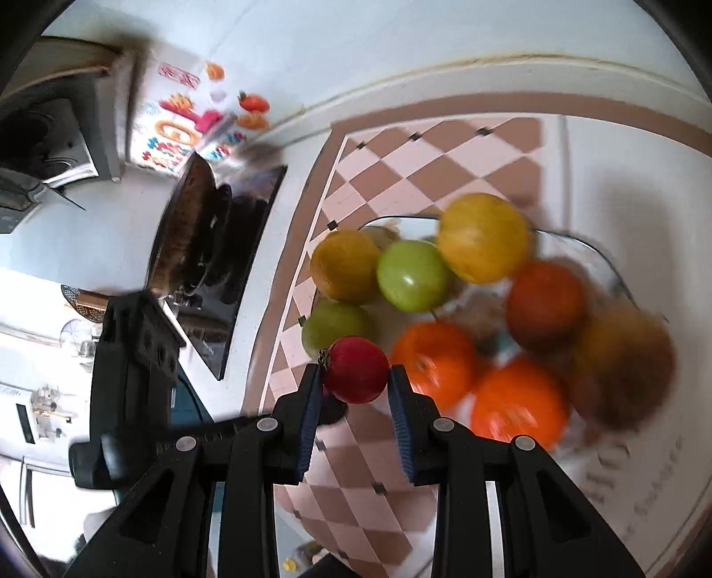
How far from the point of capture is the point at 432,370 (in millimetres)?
158

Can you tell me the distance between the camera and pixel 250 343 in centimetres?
39.7

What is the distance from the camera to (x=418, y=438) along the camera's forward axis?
7.3 cm

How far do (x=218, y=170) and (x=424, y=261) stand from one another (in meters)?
0.76

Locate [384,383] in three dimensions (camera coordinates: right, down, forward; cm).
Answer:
(1.4, 3.6, 11.8)

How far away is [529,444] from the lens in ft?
0.20

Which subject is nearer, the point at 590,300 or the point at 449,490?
the point at 449,490

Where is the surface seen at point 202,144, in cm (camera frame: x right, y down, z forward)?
(-38.4, -40.0, 53.4)

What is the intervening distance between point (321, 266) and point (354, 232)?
3.8 centimetres

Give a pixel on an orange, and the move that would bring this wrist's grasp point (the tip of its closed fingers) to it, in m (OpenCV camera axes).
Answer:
(438, 360), offset (0.050, -0.001, 0.028)

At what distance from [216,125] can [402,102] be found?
0.40m

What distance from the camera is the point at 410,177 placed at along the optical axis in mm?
265

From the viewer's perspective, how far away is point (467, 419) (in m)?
0.17

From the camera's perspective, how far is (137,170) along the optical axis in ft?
2.48

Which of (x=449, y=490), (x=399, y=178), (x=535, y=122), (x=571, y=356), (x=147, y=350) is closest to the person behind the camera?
(x=449, y=490)

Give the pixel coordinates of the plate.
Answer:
[616, 278]

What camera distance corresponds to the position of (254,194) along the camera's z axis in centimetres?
49.4

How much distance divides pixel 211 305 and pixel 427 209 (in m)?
0.47

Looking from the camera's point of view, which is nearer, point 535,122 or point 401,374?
point 401,374

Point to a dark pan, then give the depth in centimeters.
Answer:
(200, 241), 39.7 centimeters
